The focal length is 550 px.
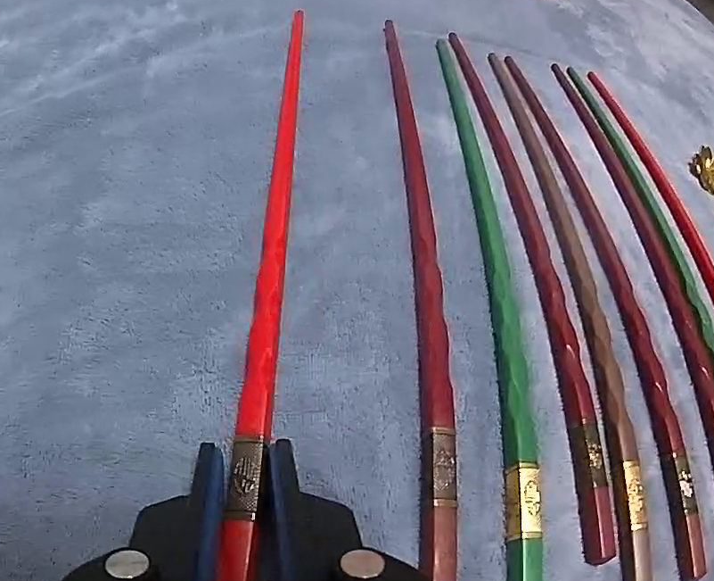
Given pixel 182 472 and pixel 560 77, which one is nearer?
pixel 182 472

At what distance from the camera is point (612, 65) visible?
0.300m

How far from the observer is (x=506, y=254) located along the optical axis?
17.2cm

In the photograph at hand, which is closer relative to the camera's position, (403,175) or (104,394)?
(104,394)

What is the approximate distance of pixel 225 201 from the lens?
164mm

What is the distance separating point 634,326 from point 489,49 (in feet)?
0.544

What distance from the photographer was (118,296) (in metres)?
0.137

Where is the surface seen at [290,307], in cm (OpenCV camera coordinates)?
(-1.8, 0.5, 14.7)

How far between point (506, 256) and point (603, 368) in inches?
1.83

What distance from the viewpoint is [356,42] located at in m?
0.237

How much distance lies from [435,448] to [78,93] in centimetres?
17.8

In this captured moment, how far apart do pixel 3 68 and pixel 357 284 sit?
18.0 cm

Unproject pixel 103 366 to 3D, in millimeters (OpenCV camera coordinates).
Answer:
(-63, 19, 125)

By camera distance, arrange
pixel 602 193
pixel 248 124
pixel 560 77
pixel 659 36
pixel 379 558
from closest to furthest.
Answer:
pixel 379 558
pixel 248 124
pixel 602 193
pixel 560 77
pixel 659 36

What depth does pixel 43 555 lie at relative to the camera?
0.317 feet

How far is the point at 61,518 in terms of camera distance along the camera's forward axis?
10.2 centimetres

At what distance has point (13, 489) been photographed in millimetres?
102
